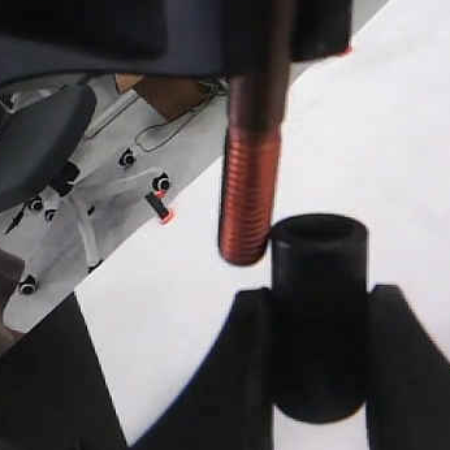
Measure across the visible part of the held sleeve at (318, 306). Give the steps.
True size ≈ 3.5 cm
Edge pixels: (318, 423), (319, 214)
Apparent size = √((319 − 318)² + (423 − 214)²) = 209 px
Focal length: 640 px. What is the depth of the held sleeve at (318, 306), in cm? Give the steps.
Depth = focal length × true size / apparent size = 640 × 3.5 / 209 = 10.7 cm
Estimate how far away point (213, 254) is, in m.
0.66
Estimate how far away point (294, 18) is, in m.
0.10
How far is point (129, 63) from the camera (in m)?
0.11
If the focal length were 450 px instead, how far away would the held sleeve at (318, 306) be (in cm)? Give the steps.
Depth = focal length × true size / apparent size = 450 × 3.5 / 209 = 7.5 cm
